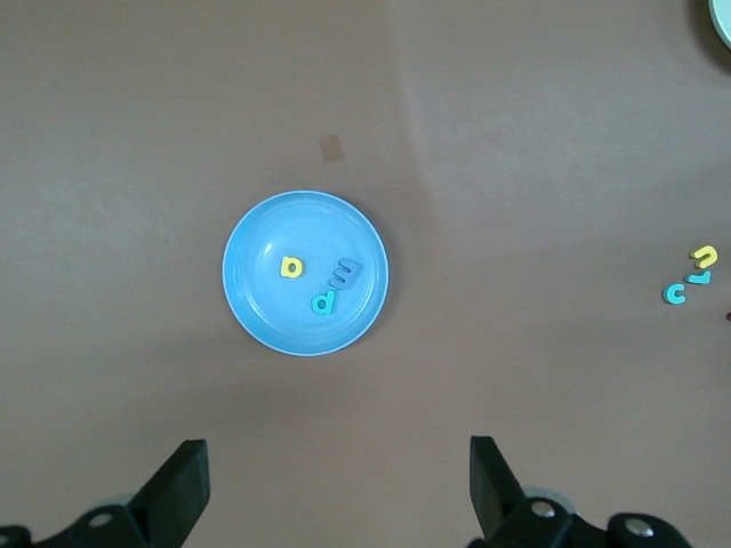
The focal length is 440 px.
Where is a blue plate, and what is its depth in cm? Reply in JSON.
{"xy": [257, 314], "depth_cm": 54.7}
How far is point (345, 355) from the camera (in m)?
0.56
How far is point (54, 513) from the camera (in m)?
0.59
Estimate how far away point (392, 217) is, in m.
0.54
